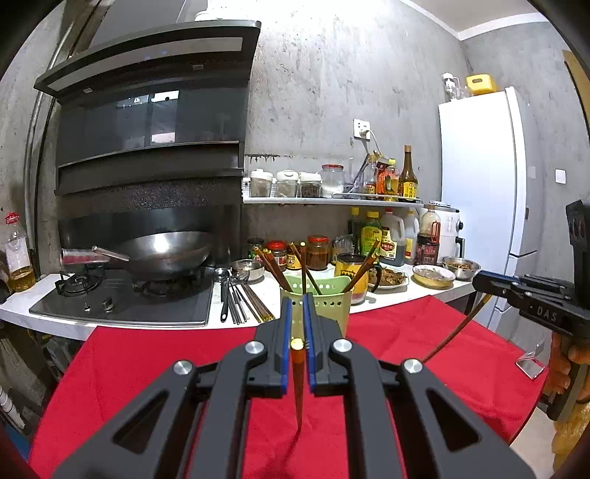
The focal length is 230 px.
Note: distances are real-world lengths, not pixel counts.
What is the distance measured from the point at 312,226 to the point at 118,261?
735 mm

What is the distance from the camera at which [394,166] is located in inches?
34.95

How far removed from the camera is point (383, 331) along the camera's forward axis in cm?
48.4

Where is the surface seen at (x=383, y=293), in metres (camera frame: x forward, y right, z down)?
(0.701, 0.294, 0.148)

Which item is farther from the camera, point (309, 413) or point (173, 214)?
point (173, 214)

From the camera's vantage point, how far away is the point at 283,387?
6.4cm

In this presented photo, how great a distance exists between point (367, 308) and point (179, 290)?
1.854 ft

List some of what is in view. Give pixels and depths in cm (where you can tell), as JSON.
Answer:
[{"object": "steel wok", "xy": [166, 254]}, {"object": "black stove", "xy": [122, 299], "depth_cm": 53.9}]

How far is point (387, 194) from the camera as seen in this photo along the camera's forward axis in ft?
2.961

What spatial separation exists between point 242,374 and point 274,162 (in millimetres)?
876

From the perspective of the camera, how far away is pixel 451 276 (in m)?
0.722

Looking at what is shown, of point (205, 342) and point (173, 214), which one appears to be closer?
point (205, 342)

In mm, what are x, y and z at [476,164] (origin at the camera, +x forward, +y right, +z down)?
(807, 911, -420)

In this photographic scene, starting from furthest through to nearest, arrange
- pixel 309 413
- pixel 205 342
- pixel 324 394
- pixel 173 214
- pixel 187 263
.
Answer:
pixel 173 214 → pixel 187 263 → pixel 205 342 → pixel 309 413 → pixel 324 394

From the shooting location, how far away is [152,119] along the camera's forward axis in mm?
622

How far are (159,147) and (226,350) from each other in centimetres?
72.2

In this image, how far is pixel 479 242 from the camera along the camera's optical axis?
84.2cm

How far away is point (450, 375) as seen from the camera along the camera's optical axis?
1.013 feet
